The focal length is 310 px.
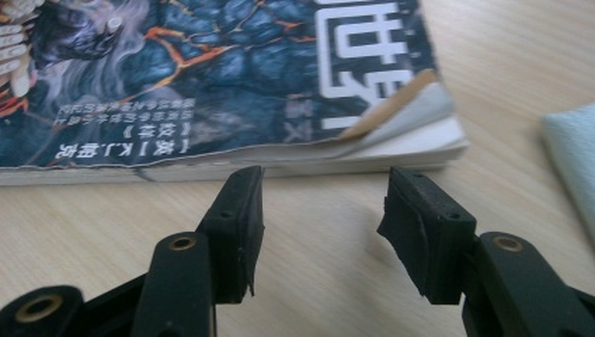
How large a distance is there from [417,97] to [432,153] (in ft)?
0.08

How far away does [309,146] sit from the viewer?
127 millimetres

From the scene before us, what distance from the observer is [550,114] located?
5.20 inches

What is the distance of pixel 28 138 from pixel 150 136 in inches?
2.24

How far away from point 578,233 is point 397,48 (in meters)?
0.11

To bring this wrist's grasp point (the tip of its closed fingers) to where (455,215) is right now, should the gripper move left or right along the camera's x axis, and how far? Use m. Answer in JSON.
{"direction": "right", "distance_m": 0.028}

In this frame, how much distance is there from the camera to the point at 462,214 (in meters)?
0.07

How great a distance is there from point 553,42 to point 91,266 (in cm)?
23.9

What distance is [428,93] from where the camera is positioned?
5.15 inches

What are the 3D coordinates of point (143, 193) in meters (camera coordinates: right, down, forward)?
(-0.067, 0.010, 0.134)

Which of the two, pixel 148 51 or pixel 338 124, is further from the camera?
pixel 148 51

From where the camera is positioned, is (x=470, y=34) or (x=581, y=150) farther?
(x=470, y=34)

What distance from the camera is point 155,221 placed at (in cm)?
12.9

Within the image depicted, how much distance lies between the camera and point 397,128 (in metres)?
0.13

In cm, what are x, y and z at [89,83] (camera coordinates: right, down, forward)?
(-9.9, -4.1, 14.4)

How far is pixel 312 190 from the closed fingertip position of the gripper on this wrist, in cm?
1.9

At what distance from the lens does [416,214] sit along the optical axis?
0.08 metres

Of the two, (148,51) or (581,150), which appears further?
(148,51)

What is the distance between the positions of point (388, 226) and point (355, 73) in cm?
7.4

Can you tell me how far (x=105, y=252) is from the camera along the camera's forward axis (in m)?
0.12

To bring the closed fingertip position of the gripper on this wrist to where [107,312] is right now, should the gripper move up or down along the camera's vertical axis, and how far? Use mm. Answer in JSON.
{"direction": "down", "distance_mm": 19}

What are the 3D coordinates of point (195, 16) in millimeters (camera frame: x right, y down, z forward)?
(-52, -79, 156)

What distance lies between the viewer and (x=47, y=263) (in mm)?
124

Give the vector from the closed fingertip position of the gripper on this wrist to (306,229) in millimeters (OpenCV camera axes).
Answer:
(-5, 16, 13)
